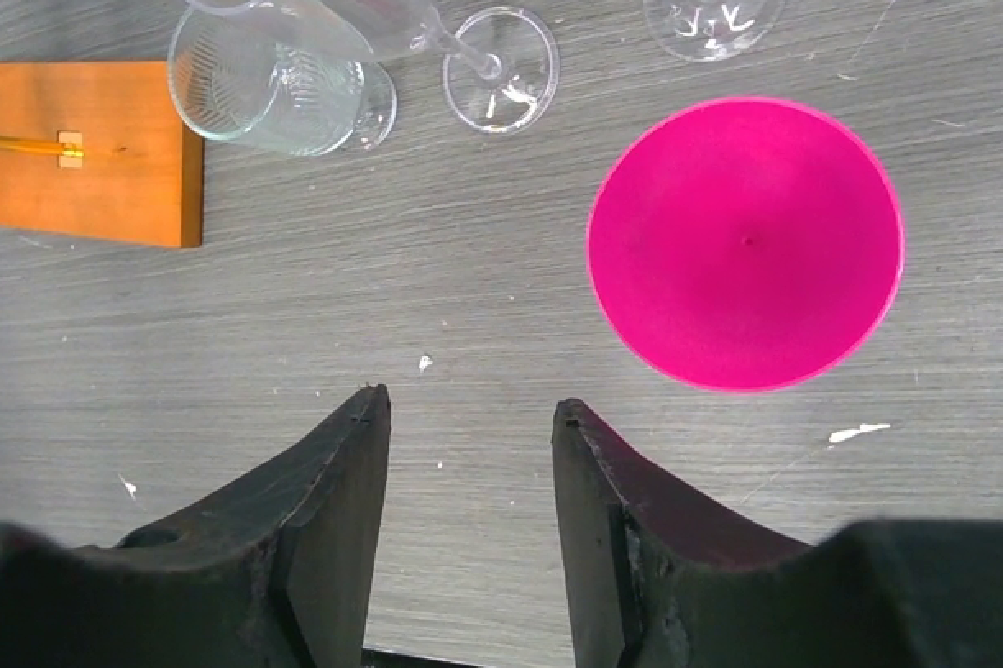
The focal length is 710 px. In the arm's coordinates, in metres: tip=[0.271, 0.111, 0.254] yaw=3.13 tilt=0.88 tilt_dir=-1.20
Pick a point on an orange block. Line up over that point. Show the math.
Orange block: pixel (127, 199)
Spot straight below the gripper: (667, 324)
Offset right in the image ≈ -0.357 m
Offset up in the image ≈ 0.074 m
Image right, in the arm's axes = (cos(yaw), sin(yaw)) = (cos(3.13), sin(3.13)) = (-1.000, 0.012)
Image up, in the arm's axes = (-sin(yaw), cos(yaw)) = (-0.012, -1.000)
Move = offset right * image right + offset up * image up = -0.357 * (-1.000, 0.012) + 0.074 * (-0.012, -1.000) = (0.356, -0.078) m
Goal = tip + move = (0.271, 0.111) + (0.356, -0.078) = (0.627, 0.033) m
Distance to move = sqrt(0.356^2 + (-0.078)^2) = 0.364 m
Lined up already (within 0.02 m)? 0.364 >= 0.02, so no
